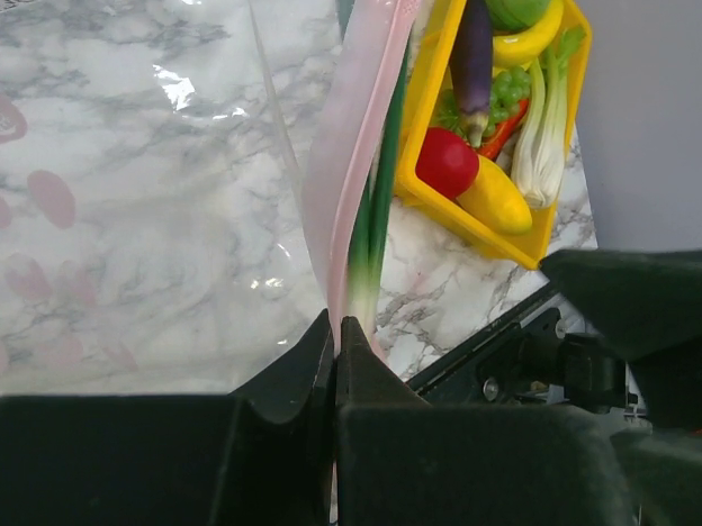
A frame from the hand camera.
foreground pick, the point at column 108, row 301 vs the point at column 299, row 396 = The point at column 299, row 396.
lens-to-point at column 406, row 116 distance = 47 cm.
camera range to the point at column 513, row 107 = 53 cm.
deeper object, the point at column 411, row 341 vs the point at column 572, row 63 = The point at column 572, row 63.
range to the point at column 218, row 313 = 37 cm.
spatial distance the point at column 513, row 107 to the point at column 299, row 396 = 55 cm.
